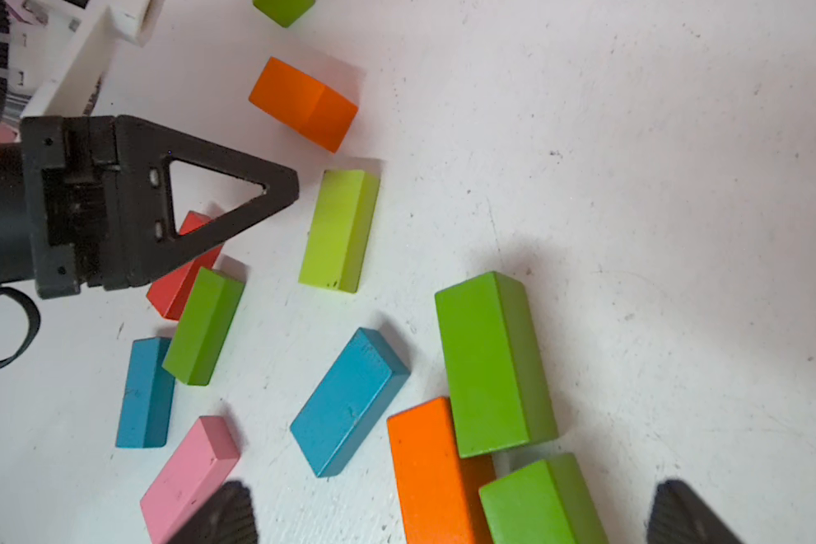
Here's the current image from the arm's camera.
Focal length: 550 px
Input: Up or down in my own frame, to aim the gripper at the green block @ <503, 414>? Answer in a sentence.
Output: To aim directly at the green block @ <503, 414>, the end effector must shift, in its own frame, down.
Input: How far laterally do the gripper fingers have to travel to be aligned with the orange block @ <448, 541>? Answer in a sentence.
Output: To line the gripper up with the orange block @ <448, 541>, it needs to move 0.2 in left.
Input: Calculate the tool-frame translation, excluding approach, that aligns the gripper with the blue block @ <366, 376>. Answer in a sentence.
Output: To center the blue block @ <366, 376> on the tool axis, the gripper moves 1.7 in left and 3.8 in down.
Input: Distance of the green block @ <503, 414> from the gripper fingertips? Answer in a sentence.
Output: Measured from the fingertips, the green block @ <503, 414> is 4.3 in away.
